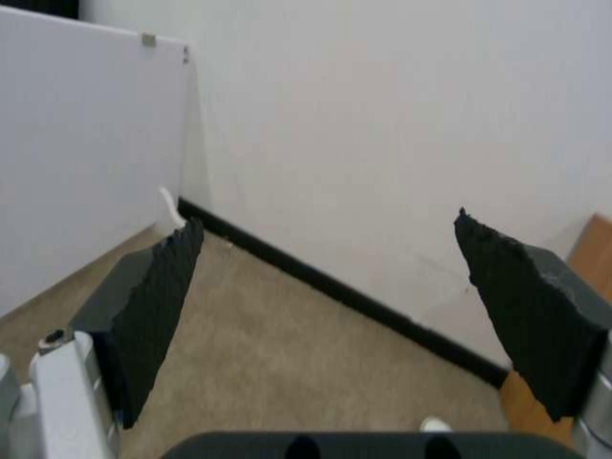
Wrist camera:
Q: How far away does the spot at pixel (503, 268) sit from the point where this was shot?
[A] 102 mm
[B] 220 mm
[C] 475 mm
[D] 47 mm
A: A
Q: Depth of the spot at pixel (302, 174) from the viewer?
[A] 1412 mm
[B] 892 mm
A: B
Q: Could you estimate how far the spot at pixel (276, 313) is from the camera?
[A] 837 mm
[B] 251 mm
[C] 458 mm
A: A
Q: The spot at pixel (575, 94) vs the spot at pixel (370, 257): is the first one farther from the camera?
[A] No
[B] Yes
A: A
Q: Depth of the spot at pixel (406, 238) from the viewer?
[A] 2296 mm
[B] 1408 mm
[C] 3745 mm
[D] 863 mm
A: D
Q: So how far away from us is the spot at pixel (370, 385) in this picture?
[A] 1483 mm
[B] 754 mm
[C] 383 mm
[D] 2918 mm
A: B
